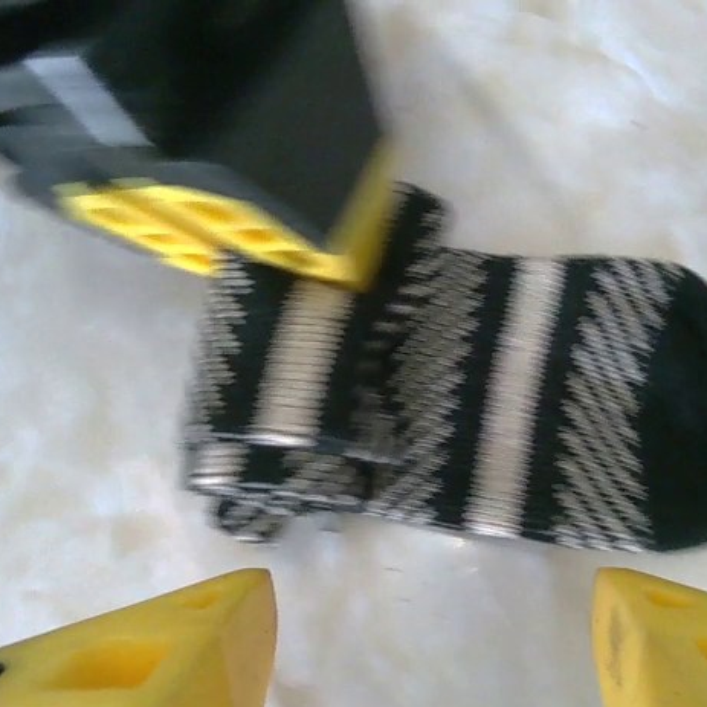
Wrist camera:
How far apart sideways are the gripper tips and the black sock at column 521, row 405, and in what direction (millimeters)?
23 mm to the right.
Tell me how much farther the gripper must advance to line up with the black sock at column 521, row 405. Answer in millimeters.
66 mm.
